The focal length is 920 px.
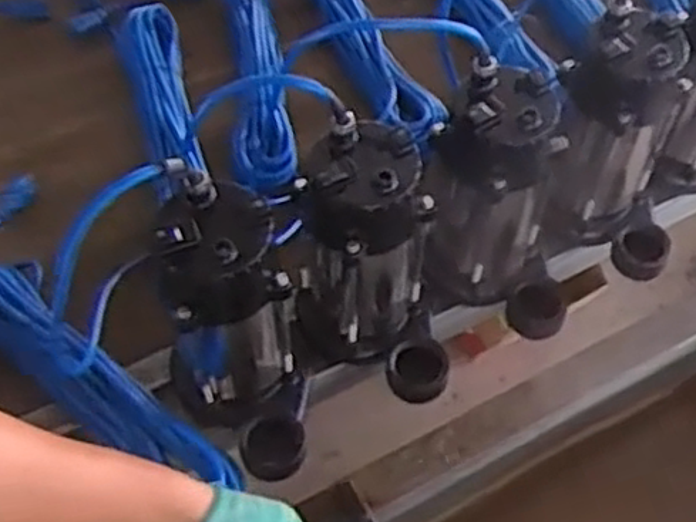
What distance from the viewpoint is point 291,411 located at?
0.782m

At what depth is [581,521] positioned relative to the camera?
962mm

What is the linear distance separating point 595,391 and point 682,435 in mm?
222

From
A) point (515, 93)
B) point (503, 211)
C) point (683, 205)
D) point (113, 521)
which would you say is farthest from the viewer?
point (683, 205)

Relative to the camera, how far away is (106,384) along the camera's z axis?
788 mm

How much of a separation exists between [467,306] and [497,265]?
2.32 inches

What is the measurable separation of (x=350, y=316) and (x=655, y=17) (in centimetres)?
37.3

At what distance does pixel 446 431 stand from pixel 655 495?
0.313m

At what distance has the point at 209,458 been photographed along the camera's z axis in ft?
2.517

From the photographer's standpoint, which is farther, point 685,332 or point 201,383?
point 685,332

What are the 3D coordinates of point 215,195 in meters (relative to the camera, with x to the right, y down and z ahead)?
(-0.096, -0.047, 0.672)

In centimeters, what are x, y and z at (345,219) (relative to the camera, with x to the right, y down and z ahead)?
(-0.2, -3.1, 69.8)

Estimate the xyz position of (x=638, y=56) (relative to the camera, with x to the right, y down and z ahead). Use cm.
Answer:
(24.5, -17.3, 76.6)

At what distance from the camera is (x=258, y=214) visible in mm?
669

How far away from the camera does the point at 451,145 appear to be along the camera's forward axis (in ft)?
2.563

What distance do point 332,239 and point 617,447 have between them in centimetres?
49.9

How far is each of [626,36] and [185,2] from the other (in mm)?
687

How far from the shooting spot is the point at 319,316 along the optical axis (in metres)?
0.867

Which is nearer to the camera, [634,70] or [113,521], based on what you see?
[113,521]

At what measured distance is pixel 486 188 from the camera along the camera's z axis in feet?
2.414

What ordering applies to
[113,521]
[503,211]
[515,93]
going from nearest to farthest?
[113,521], [515,93], [503,211]

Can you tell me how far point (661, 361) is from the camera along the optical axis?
2.885ft
